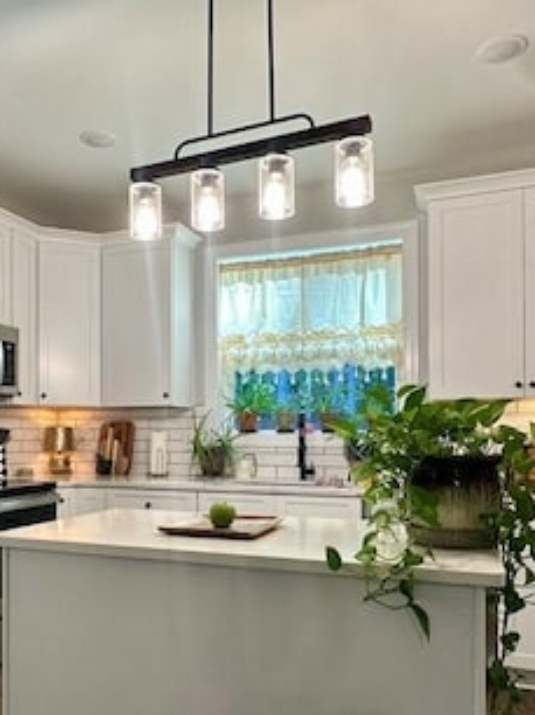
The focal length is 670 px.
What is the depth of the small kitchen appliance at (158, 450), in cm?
436.7
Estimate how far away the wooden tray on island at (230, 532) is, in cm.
186.5
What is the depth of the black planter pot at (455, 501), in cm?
151.8
